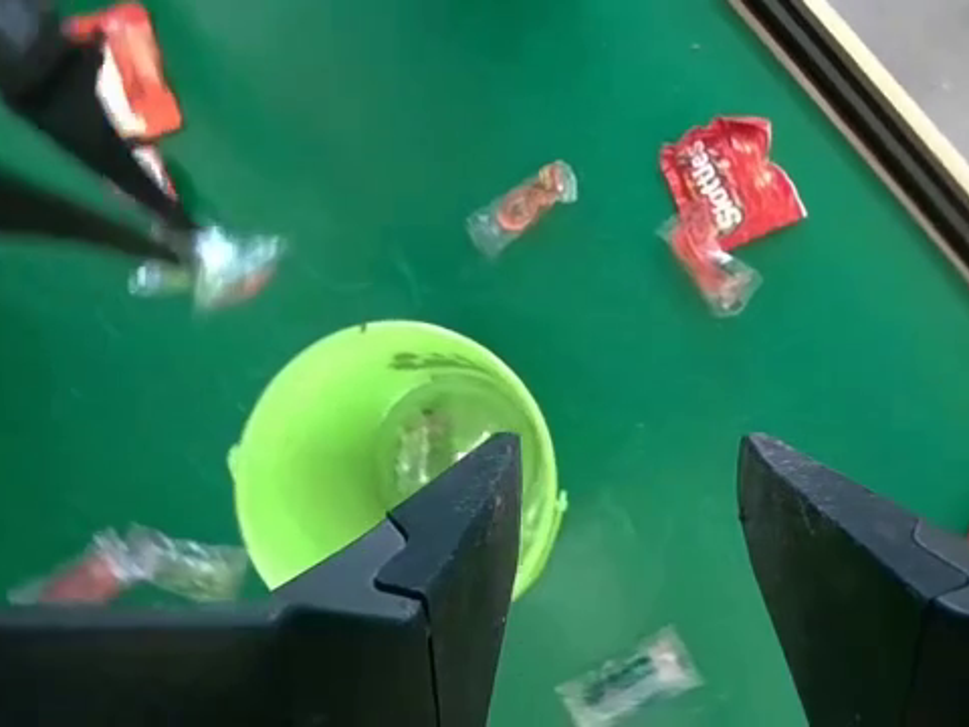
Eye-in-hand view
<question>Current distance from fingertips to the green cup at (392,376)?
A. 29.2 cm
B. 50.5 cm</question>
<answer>A. 29.2 cm</answer>
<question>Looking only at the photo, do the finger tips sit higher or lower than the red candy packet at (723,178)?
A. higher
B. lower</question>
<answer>B. lower</answer>
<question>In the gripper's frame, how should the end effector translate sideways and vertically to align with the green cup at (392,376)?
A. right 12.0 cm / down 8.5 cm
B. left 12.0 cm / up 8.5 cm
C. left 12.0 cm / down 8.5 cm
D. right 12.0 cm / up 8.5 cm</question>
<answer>C. left 12.0 cm / down 8.5 cm</answer>
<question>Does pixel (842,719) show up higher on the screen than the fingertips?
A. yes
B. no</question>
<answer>B. no</answer>
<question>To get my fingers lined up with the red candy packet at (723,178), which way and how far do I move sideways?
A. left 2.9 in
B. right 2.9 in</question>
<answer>B. right 2.9 in</answer>
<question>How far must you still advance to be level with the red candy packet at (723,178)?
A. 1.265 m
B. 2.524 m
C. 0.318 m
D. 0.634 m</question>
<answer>C. 0.318 m</answer>
